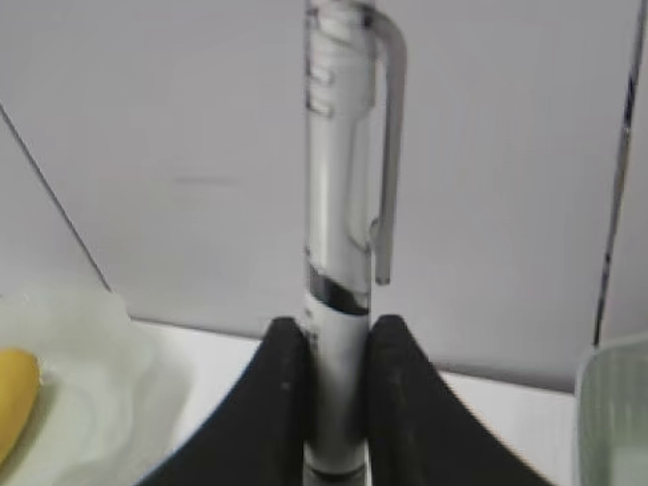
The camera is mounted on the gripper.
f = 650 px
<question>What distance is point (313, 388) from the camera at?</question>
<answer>0.111 m</answer>
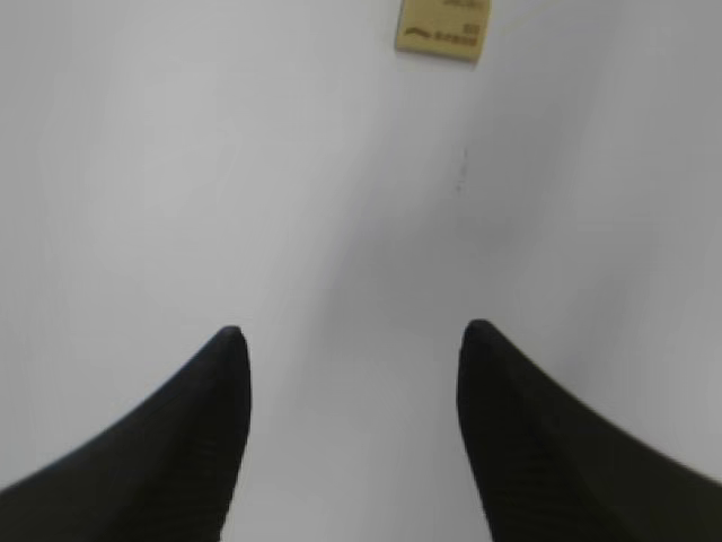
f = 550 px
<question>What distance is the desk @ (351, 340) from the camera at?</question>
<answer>0.240 m</answer>
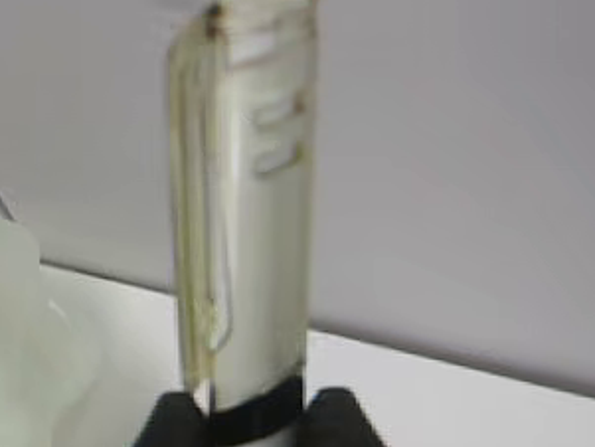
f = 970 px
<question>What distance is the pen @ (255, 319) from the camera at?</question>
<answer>0.101 m</answer>
